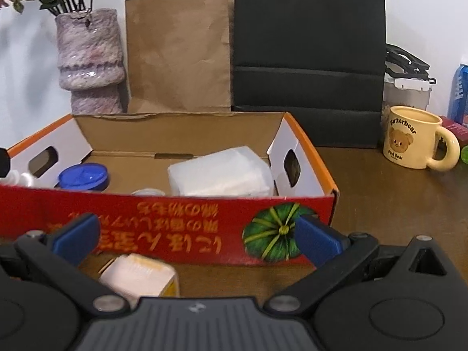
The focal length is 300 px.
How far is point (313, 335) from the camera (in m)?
0.045
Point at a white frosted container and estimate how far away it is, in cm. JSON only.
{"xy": [221, 172], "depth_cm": 26.1}
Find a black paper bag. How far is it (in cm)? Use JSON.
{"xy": [308, 44], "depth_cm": 42.6}
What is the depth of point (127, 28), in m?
0.544
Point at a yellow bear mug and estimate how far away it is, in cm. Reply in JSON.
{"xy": [416, 142], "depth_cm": 35.6}
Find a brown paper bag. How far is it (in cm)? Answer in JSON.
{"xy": [177, 51], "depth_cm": 51.1}
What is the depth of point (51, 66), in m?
0.643
